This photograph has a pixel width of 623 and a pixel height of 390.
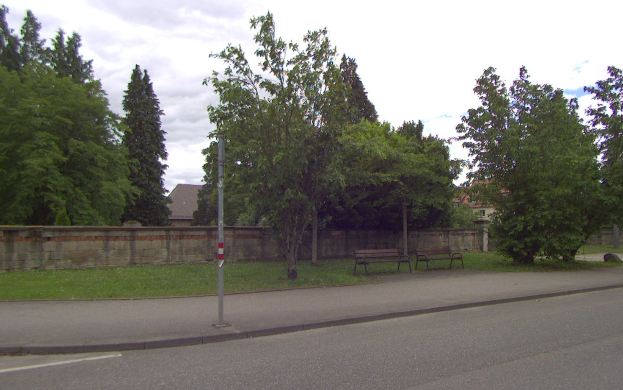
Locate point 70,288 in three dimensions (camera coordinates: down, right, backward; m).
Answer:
(2.07, -5.61, -9.45)

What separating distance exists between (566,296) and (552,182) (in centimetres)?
701

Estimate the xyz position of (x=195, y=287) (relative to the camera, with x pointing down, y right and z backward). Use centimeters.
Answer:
(204, -267, -938)

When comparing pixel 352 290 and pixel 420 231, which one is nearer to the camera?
pixel 352 290

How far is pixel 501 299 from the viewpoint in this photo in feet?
30.9

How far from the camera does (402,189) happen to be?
18.2m

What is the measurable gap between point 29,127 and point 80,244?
21118mm

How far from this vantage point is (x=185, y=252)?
49.2ft

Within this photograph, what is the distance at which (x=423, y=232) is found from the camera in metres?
22.8

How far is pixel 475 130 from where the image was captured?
18.4 meters

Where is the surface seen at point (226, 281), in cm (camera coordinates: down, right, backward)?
(207, -212, -1020)

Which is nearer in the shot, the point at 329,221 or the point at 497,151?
the point at 497,151

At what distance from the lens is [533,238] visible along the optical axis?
16.3m

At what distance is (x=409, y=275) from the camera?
12.3 metres

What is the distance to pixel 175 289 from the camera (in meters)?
9.03

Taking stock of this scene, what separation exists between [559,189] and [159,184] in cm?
4518

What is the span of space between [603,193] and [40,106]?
3302 centimetres

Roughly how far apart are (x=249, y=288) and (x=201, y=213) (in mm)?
62233

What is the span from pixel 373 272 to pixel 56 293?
8665 mm

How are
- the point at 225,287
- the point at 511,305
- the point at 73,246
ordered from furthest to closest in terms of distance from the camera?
the point at 73,246 > the point at 225,287 > the point at 511,305

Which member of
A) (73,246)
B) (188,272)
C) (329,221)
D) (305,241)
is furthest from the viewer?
(329,221)

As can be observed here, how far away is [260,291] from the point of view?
9393mm

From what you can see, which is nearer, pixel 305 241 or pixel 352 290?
pixel 352 290
